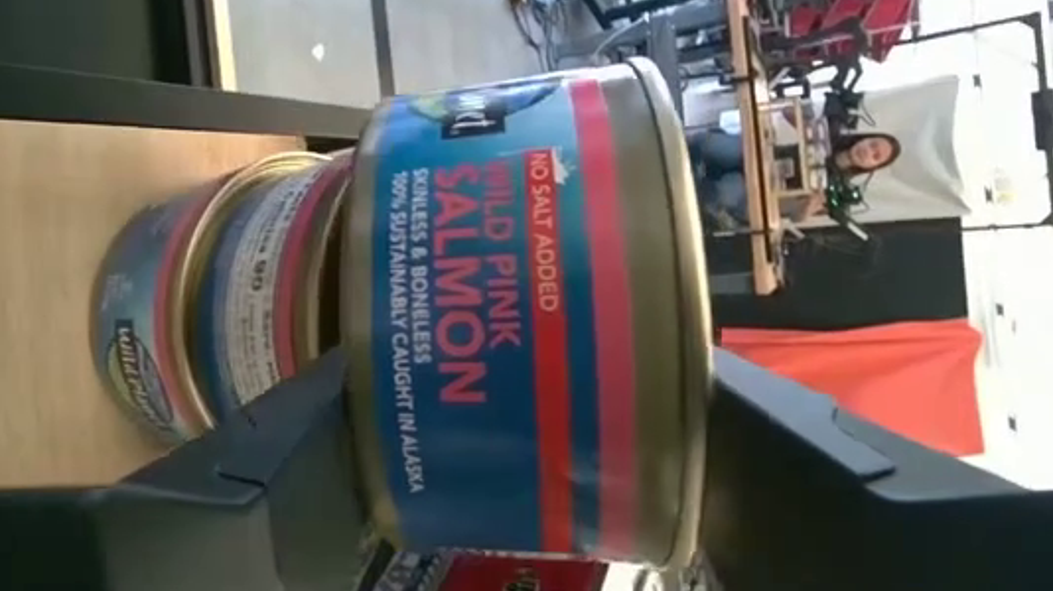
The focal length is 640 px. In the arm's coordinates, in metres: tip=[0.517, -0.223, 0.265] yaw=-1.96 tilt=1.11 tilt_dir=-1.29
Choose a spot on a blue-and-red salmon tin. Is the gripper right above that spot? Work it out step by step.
Blue-and-red salmon tin: at (511, 324)
Going straight down, the gripper lands at: (126, 367)
Error right in the picture ~ -0.028 m, ignoring height (the point only appears right of the landing spot because of the viewpoint)
Error up in the picture ~ 0.002 m
Picture right, in the arm's axes = (cos(yaw), sin(yaw)) = (cos(-1.96), sin(-1.96)) = (-0.379, -0.925)
Picture up, in the arm's axes = (-sin(yaw), cos(yaw)) = (0.925, -0.379)
Move = error right * picture right + error up * picture up = -0.028 * (-0.379, -0.925) + 0.002 * (0.925, -0.379) = (0.012, 0.025) m
New position = tip + move = (0.517, -0.223) + (0.012, 0.025) = (0.529, -0.198) m
Distance to move = sqrt(0.012**2 + 0.025**2) = 0.028 m
Lined up (within 0.02 m)? 0.028 >= 0.02, so no
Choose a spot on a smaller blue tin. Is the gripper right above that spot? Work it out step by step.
Smaller blue tin: at (198, 316)
Going straight down, the gripper lands at: (126, 367)
Error right in the picture ~ -0.014 m, ignoring height (the point only appears right of the landing spot because of the viewpoint)
Error up in the picture ~ 0.010 m
Picture right, in the arm's axes = (cos(yaw), sin(yaw)) = (cos(-1.96), sin(-1.96)) = (-0.379, -0.925)
Picture up, in the arm's axes = (-sin(yaw), cos(yaw)) = (0.925, -0.379)
Move = error right * picture right + error up * picture up = -0.014 * (-0.379, -0.925) + 0.010 * (0.925, -0.379) = (0.015, 0.009) m
New position = tip + move = (0.517, -0.223) + (0.015, 0.009) = (0.532, -0.214) m
Distance to move = sqrt(0.015**2 + 0.009**2) = 0.017 m
Lined up (within 0.02 m)? 0.017 < 0.02, so yes
